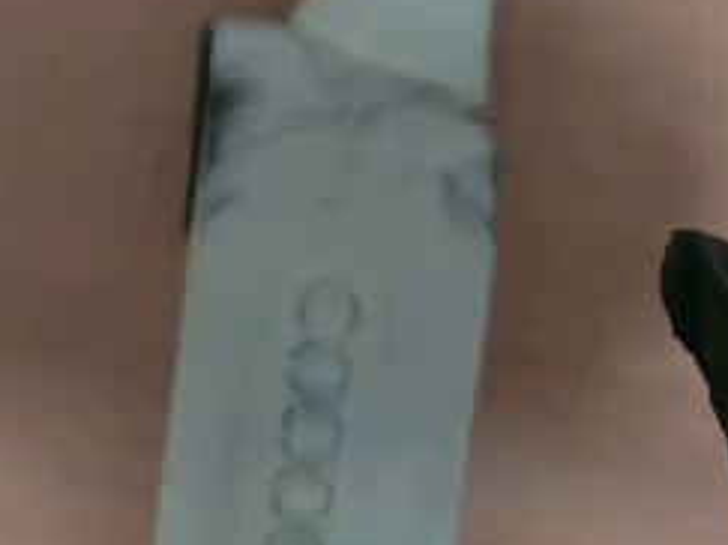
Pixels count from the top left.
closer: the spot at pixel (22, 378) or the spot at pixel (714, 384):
the spot at pixel (714, 384)
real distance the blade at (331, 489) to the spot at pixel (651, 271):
61 millimeters
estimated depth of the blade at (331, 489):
137 millimeters
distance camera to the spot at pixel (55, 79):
147 millimeters
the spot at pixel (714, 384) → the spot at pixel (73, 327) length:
89 millimeters
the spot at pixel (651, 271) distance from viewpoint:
157 millimeters
